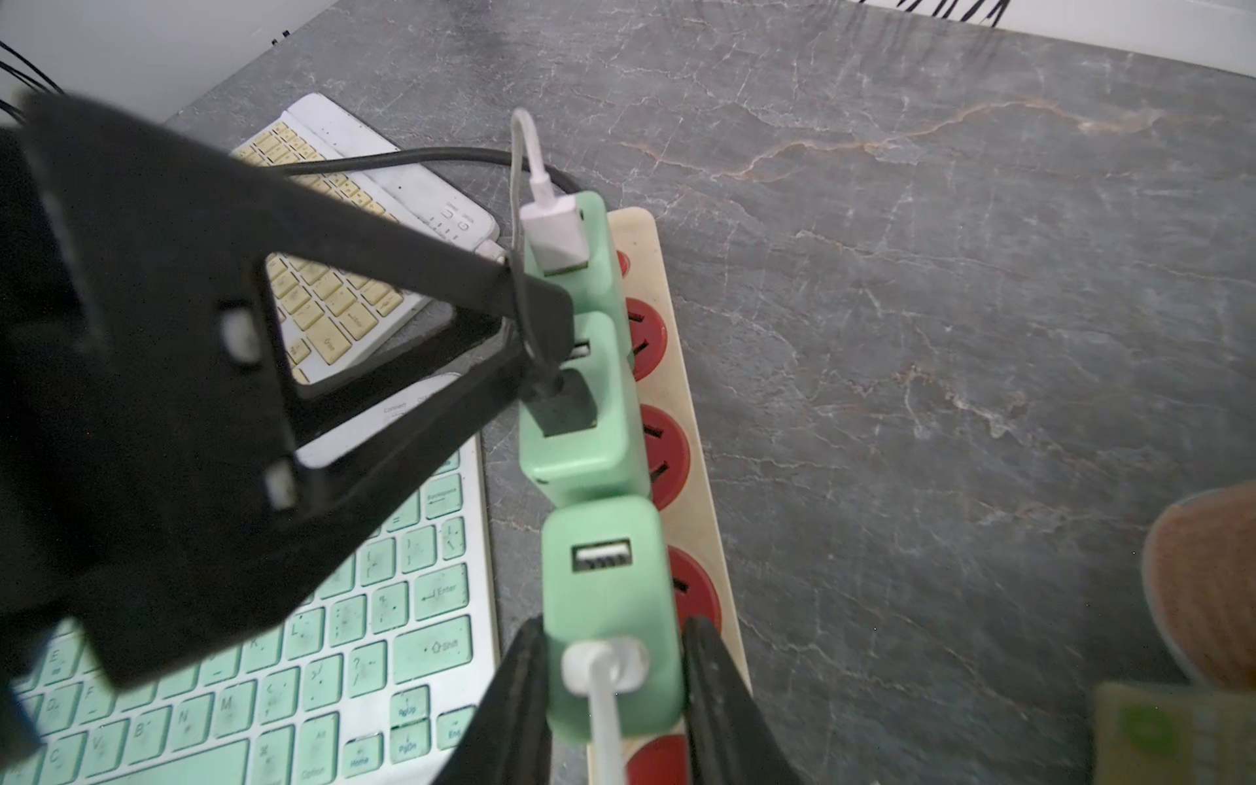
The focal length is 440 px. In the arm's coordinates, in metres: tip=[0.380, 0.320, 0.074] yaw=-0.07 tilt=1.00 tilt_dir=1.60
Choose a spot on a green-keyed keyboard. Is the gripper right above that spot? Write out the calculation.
Green-keyed keyboard: at (347, 696)
Going straight down, the gripper lands at: (617, 641)
Error right in the image ≈ -0.104 m
Error up in the image ≈ -0.014 m
Image right, in the arm's axes = (cos(yaw), sin(yaw)) = (cos(-0.07), sin(-0.07)) = (0.998, -0.070)
Image up, in the arm's axes = (-sin(yaw), cos(yaw)) = (0.070, 0.998)
Move = error right · image right + error up · image up = -0.104 · (0.998, -0.070) + (-0.014) · (0.070, 0.998) = (-0.105, -0.007) m
New position = tip + move = (0.380, 0.320) + (-0.105, -0.007) = (0.275, 0.313) m
Distance to move = √((-0.105)² + (-0.007)²) = 0.105 m
Lined up (within 0.02 m)? 0.105 ≥ 0.02, so no
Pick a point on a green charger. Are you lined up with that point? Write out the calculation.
Green charger: at (604, 549)
Going straight down, the gripper lands at: (617, 641)
Error right in the image ≈ 0.000 m
Error up in the image ≈ 0.015 m
Image right, in the arm's axes = (cos(yaw), sin(yaw)) = (cos(-0.07), sin(-0.07)) = (0.998, -0.070)
Image up, in the arm's axes = (-sin(yaw), cos(yaw)) = (0.070, 0.998)
Move = error right · image right + error up · image up = 0.000 · (0.998, -0.070) + 0.015 · (0.070, 0.998) = (0.001, 0.015) m
New position = tip + move = (0.380, 0.320) + (0.001, 0.015) = (0.381, 0.335) m
Distance to move = √(0.001² + 0.015²) = 0.015 m
Lined up (within 0.02 m)? 0.015 < 0.02, so yes
